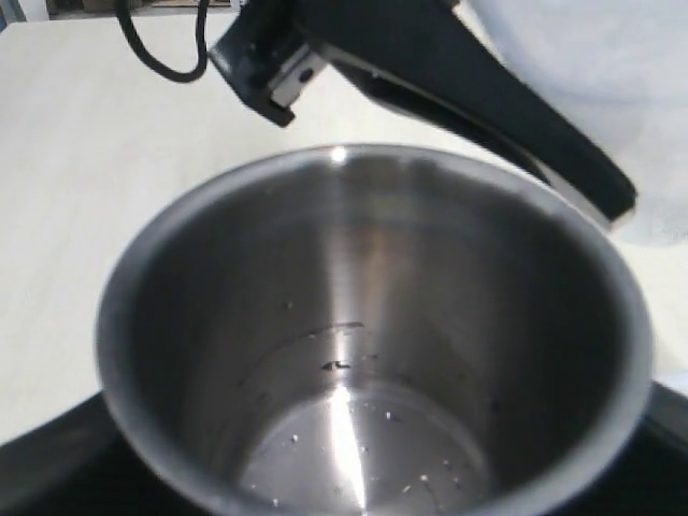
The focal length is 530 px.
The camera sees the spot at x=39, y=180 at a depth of 335 millimetres.
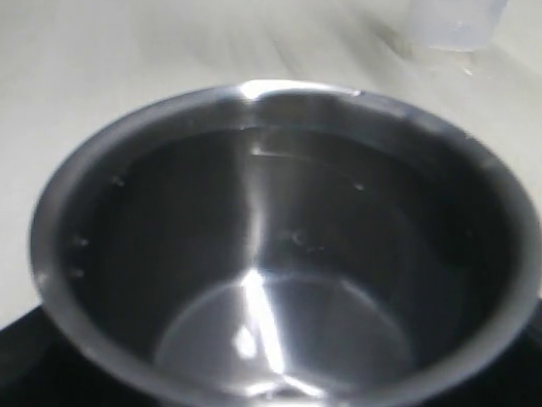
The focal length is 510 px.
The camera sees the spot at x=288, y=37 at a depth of 419 millimetres.
